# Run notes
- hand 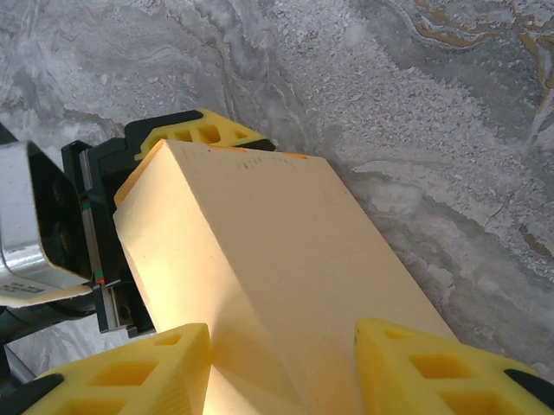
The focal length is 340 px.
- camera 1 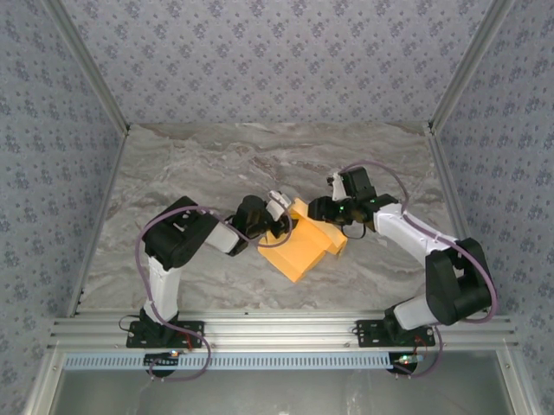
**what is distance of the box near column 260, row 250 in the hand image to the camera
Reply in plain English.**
10.4 centimetres or so.

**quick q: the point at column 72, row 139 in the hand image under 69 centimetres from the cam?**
yes

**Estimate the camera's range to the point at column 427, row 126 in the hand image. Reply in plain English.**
16.3 centimetres or so.

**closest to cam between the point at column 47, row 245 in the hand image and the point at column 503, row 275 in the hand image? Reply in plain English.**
Closer: the point at column 47, row 245 in the hand image

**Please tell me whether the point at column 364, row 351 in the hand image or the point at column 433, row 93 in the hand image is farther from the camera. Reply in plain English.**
The point at column 433, row 93 in the hand image is further.

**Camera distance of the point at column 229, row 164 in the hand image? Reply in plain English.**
It's 12.3 centimetres away.

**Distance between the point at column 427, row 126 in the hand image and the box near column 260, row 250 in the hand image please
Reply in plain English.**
Roughly 11.1 centimetres in a straight line.

